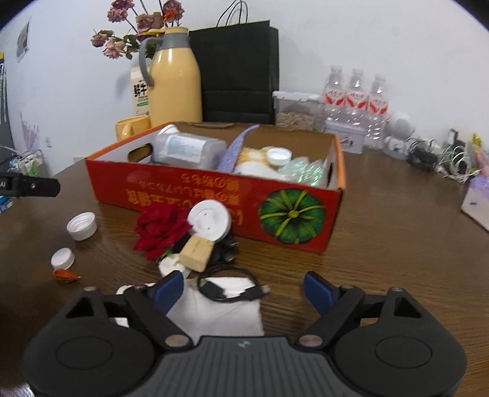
From where this photo was taken, how far away is the smaller white cap? Give it in centimetres. Answer: Approx. 18.1 centimeters.
I'm wondering whether the tan block is less wide than 1.1 centimeters. True or false? Answer: False.
From the camera's point of view, which is nearer: the white round disc or the tan block? Answer: The tan block.
Nearer to camera: the red cardboard box, or the white tissue? Answer: The white tissue.
Next, the distance between the orange scrap @ column 66, row 275 and the smaller white cap @ column 63, row 258. Give it in centimetres. Answer: Approx. 3.1 centimeters.
